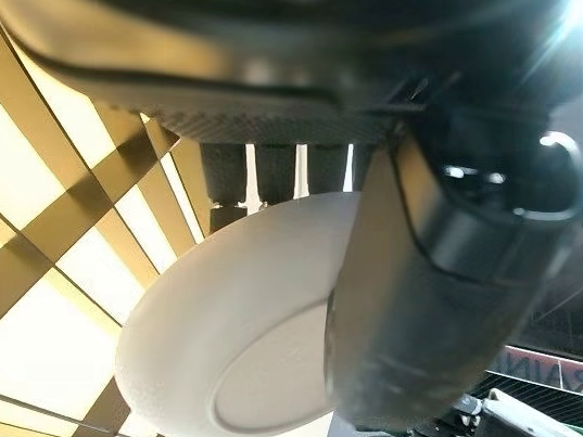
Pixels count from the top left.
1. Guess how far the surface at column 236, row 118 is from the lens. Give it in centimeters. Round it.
About 7cm from the camera.
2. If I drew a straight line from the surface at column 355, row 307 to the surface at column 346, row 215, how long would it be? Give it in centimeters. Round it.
Roughly 3cm in a straight line.
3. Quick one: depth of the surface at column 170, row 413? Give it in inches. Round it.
Somewhere near 4in.
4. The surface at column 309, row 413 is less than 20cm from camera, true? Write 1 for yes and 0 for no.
1
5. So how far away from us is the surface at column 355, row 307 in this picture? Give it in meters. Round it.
Maybe 0.07m.
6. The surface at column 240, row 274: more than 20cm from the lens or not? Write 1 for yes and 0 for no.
0
